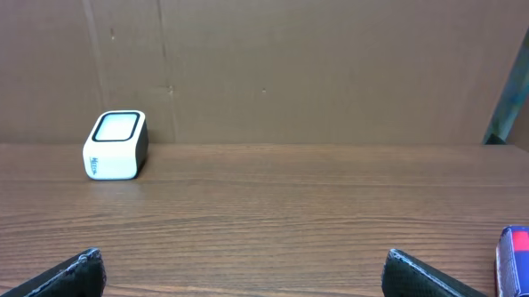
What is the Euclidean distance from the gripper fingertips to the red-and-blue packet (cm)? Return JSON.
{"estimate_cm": 33.6}
